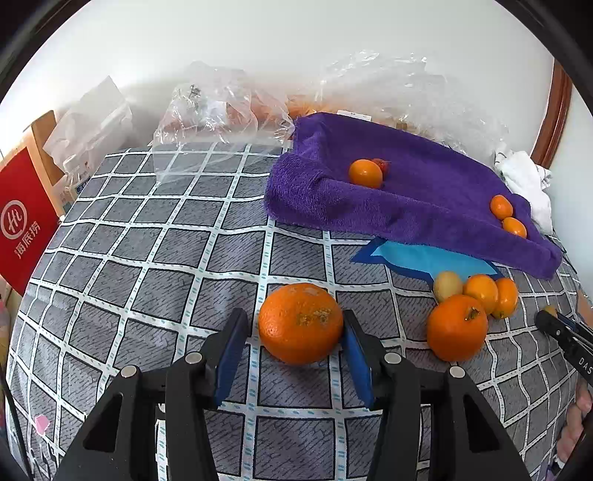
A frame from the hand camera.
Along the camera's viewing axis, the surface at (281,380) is 99 mm out.
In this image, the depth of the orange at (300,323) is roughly 96 mm.
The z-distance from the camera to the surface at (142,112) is 368 mm.
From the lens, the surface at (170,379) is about 60 mm away.
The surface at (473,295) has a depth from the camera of 121 mm.
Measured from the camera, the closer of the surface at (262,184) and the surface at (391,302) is the surface at (391,302).
